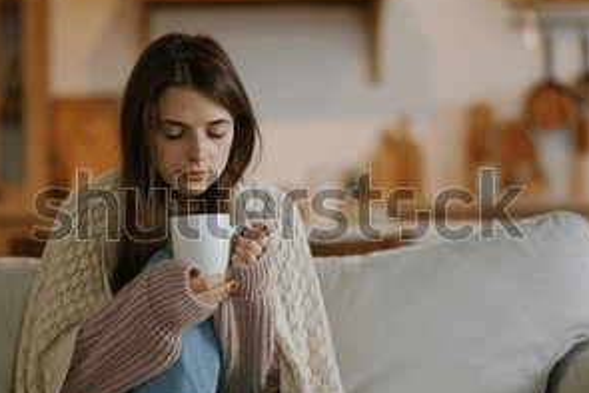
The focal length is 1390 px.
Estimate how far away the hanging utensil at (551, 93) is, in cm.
499.2
